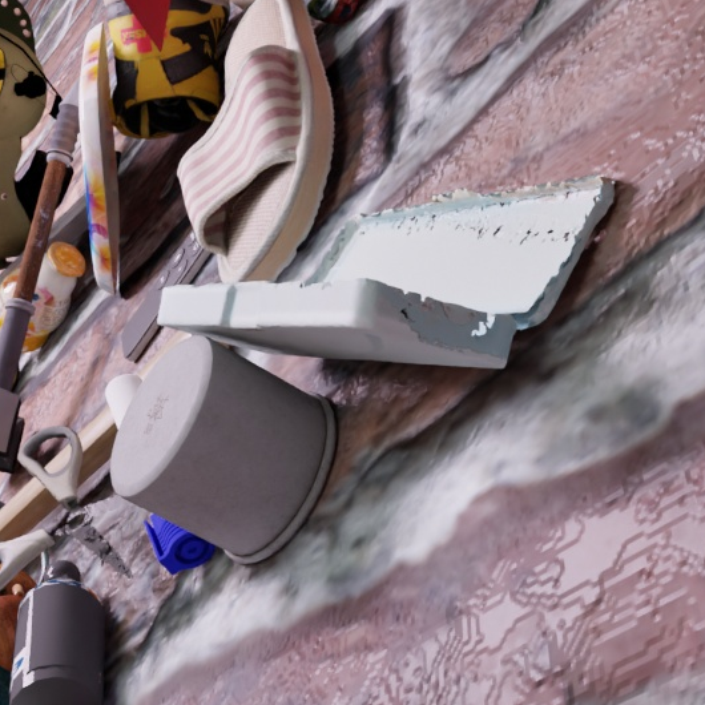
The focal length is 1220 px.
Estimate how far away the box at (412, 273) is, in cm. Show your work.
Opposite edges: (156, 311), (579, 259)
Actual size ≈ 17.8 cm
Size in the image = √((579 - 156)² + (311 - 259)²) = 426 px
Depth = focal length × actual size / size in the image = 1220 × 17.8 / 426 = 51.0 cm
